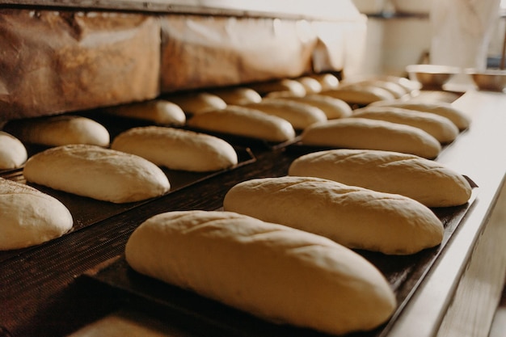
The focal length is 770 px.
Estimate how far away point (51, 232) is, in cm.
105.9
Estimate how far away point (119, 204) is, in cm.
121.6
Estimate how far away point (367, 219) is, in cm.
100.7
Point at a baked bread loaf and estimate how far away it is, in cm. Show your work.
Location: (263, 269)
Endpoints: (132, 235), (394, 305)
Size in the image = √((394 − 132)² + (305 − 235)²) = 271 px
Real size ≈ 30.4 cm
Depth = focal length × real size ÷ size in the image = 770 × 30.4 ÷ 271 = 86.4 cm
